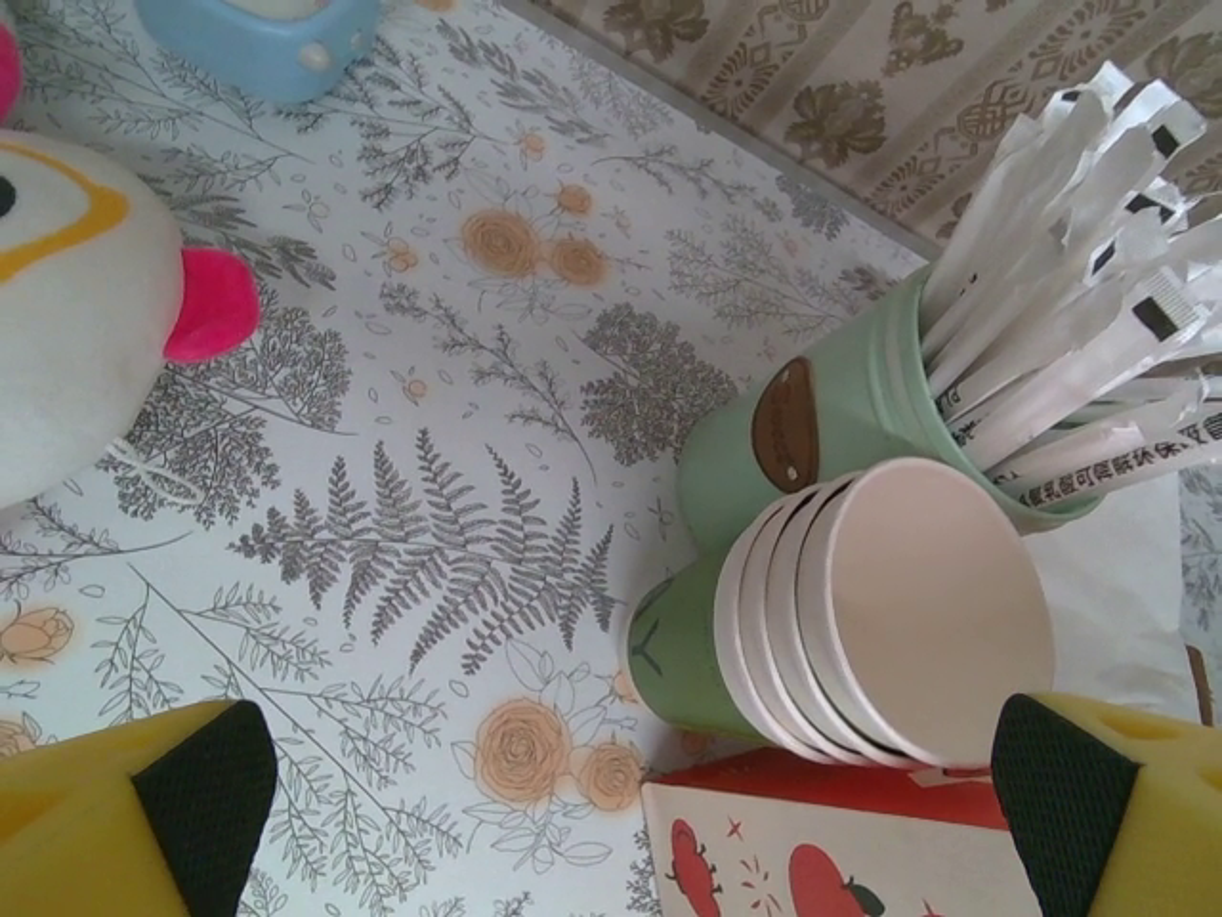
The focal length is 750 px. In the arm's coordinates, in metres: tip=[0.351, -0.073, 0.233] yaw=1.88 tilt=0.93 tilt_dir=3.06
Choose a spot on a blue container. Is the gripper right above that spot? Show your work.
Blue container: pixel (287, 62)
Going straight down, the gripper lands at: (366, 755)
Error right in the picture ≈ -0.069 m
Error up in the picture ≈ 0.273 m
Picture right, in the arm's axes = (cos(yaw), sin(yaw)) = (cos(1.88), sin(1.88)) = (-0.304, 0.953)
Picture up, in the arm's axes = (-sin(yaw), cos(yaw)) = (-0.953, -0.304)
Move = error right * picture right + error up * picture up = -0.069 * (-0.304, 0.953) + 0.273 * (-0.953, -0.304) = (-0.239, -0.149) m
Goal = tip + move = (0.351, -0.073) + (-0.239, -0.149) = (0.112, -0.222) m
Length of the move = sqrt((-0.239)^2 + (-0.149)^2) = 0.282 m
Lined up (within 0.02 m)? 0.282 >= 0.02, so no
